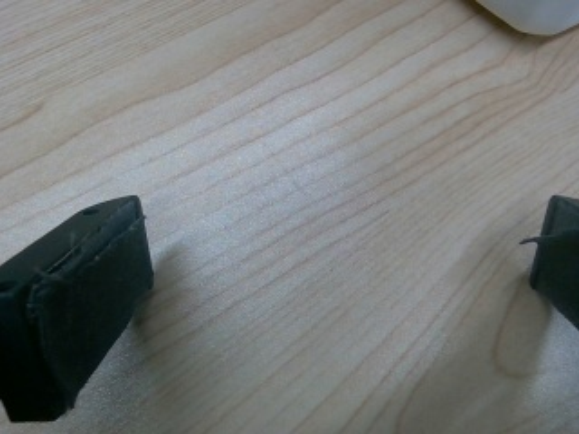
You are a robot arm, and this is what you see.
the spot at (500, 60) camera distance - 4.8 inches
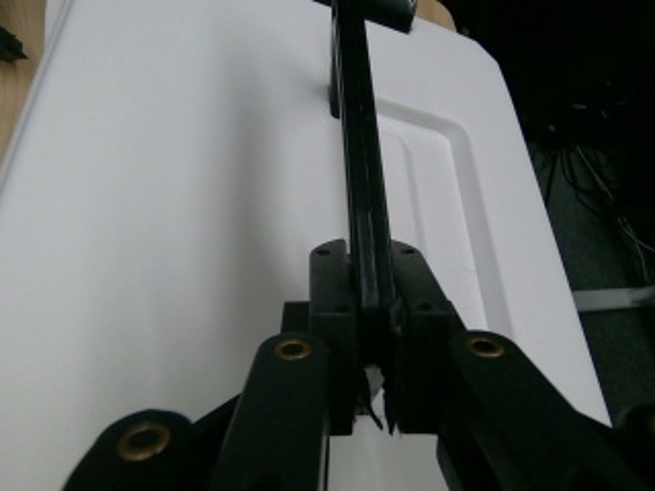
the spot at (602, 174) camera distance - 71.8 inches
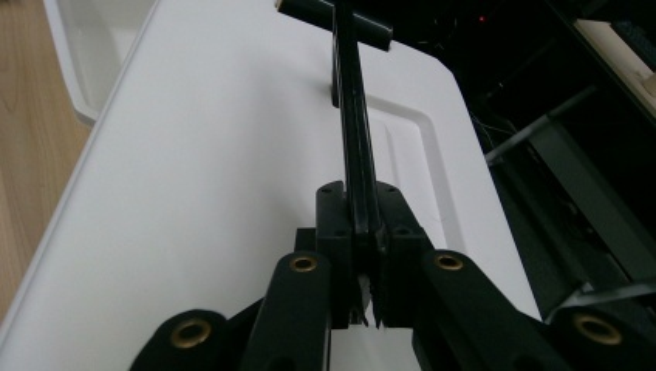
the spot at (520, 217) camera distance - 67.4 inches
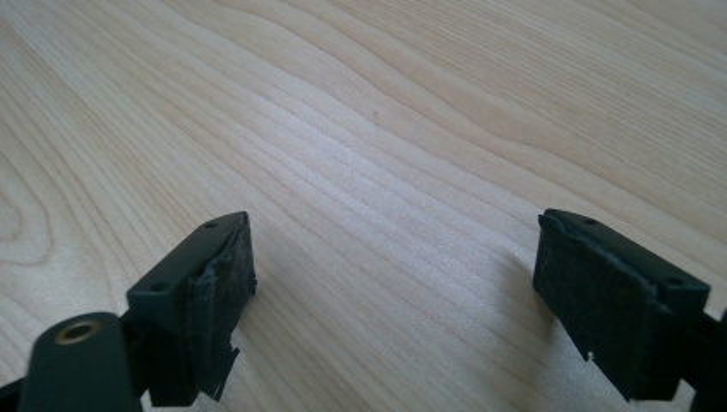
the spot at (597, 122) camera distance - 5.6 inches
